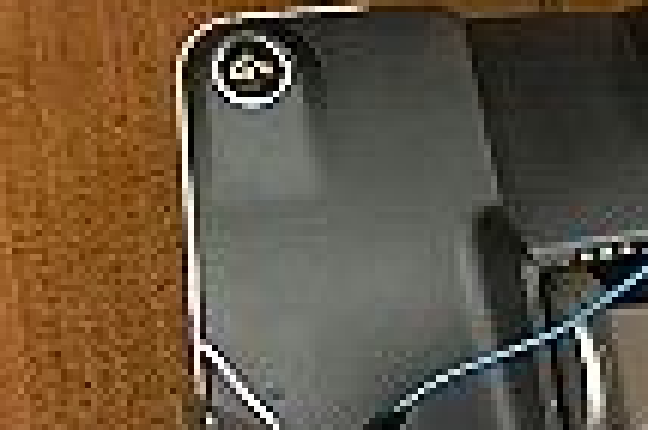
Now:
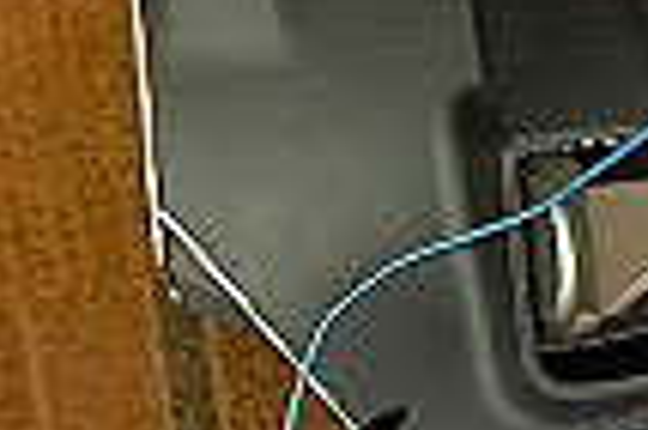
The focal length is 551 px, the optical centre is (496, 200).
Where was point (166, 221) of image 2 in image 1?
[208, 353]
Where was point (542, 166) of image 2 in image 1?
[561, 281]
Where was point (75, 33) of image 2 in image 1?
[120, 163]
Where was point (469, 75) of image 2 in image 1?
[488, 195]
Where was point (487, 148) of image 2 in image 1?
[510, 265]
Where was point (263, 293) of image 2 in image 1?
[297, 418]
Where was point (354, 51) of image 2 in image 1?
[380, 179]
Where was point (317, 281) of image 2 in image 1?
[351, 405]
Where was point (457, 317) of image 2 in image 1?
out of view
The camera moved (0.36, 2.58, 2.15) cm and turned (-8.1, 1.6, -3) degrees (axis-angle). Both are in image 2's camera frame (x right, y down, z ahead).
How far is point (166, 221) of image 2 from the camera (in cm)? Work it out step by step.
Match in image 1: (208, 353)
Lens distortion: small
Corrected for the turn = (208, 353) rotated by (8.1, -1.6, 3) degrees = (191, 258)
Parallax in y = 258 - 221 = 37 px
Pixels from centre = 258 - 200 = 58 px
Depth = (focal length × move down - pixels from centre × move ahead) / parallax = (551 × 2.58 - 58 × 2.15) / 37 = (1421.58 - 124.7) / 37 = 1296.88 / 37 = 35.1 cm
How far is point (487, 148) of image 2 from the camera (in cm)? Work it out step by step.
Match in image 1: (510, 265)
Lens distortion: small
Corrected for the turn = (510, 265) rotated by (8.1, -1.6, 3) degrees = (493, 187)
Parallax in y = 187 - 148 = 39 px
Pixels from centre = 187 - 200 = -13 px
Depth = (focal length × move down - pixels from centre × move ahead) / parallax = (551 × 2.58 - (-13) × 2.15) / 39 = (1421.58 - (-27.95)) / 39 = 1449.53 / 39 = 37.2 cm
